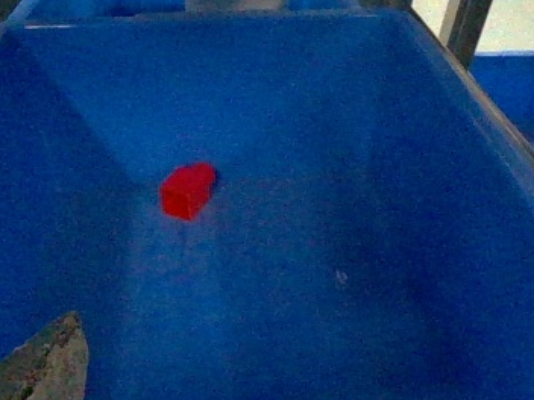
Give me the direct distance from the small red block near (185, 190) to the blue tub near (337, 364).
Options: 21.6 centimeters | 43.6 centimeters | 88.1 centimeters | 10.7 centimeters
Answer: 21.6 centimeters
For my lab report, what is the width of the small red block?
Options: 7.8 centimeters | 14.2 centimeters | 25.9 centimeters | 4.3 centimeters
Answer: 4.3 centimeters
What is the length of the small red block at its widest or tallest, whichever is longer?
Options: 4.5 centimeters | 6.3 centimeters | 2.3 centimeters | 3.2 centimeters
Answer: 6.3 centimeters
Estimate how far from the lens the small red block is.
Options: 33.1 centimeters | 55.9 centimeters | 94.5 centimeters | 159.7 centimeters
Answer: 55.9 centimeters
